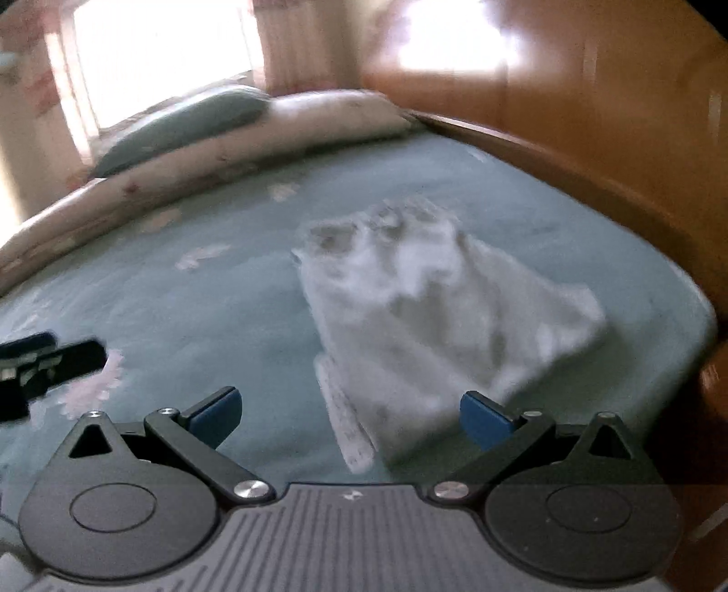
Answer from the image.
The surface at (82, 352) and the surface at (527, 213): which is further from the camera?
The surface at (527, 213)
Which one is deeper in the image, the surface at (447, 434) or the surface at (111, 317)?
The surface at (111, 317)
Is the surface at (479, 151) at a shallower depth than the surface at (371, 227)? (Y/N)
N
I want to know how far the surface at (593, 134) is from the camera. (Unit: metres)
Roughly 0.417m
Give an estimate of the distance between the surface at (527, 213) and the surface at (593, 134). (Unit: metres)
Roughly 0.207m
